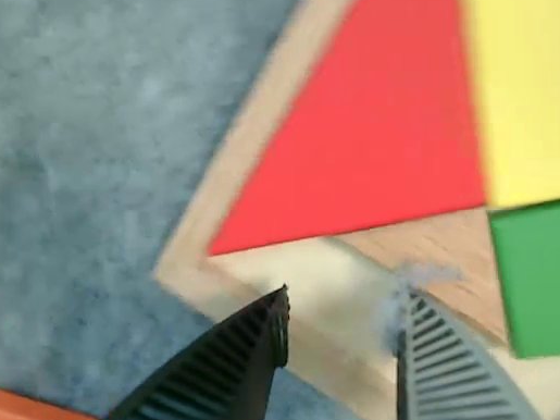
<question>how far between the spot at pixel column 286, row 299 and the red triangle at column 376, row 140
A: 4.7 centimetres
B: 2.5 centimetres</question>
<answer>A</answer>
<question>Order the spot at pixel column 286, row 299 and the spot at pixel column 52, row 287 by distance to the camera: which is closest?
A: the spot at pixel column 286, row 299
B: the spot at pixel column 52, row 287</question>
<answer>A</answer>
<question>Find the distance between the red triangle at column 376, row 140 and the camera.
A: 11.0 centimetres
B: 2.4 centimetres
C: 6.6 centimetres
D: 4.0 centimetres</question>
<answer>A</answer>
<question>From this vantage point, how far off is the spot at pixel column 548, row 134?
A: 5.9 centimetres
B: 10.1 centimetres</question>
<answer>B</answer>
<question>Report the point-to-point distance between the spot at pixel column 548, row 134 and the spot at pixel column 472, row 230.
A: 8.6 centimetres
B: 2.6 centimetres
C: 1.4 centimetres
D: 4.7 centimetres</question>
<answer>B</answer>
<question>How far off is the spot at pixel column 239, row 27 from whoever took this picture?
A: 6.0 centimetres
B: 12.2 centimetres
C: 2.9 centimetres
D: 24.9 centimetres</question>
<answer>B</answer>
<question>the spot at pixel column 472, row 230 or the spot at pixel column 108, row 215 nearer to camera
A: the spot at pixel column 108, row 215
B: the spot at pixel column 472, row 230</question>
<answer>B</answer>
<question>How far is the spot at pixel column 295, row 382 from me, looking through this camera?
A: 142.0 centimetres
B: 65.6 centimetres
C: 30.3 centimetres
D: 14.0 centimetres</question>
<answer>D</answer>
